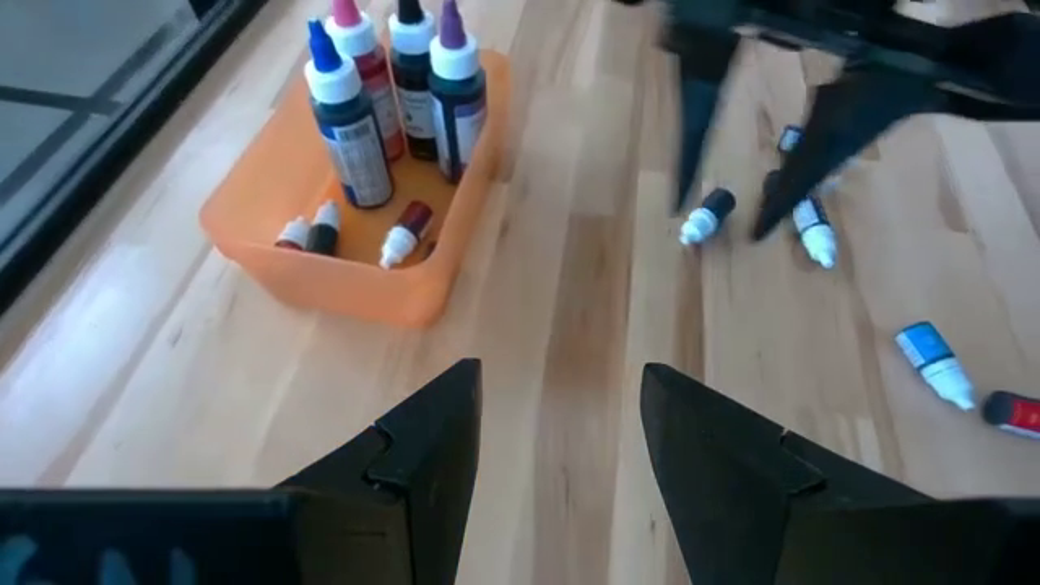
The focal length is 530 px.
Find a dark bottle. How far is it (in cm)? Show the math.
Position in the image: (457, 75)
Opposite edges: (431, 91), (485, 91)
Size in pixels = 485 - 431 = 54 px
Real size ~ 3.1 cm
Depth = focal length * real size / size in pixels = 530 * 3.1 / 54 = 30.4 cm
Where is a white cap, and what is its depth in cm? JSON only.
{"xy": [413, 34], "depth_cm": 30.5}
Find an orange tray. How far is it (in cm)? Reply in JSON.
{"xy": [280, 181], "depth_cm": 32.9}
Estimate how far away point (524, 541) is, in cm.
24.4
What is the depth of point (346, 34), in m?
0.30
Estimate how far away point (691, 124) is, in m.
0.22
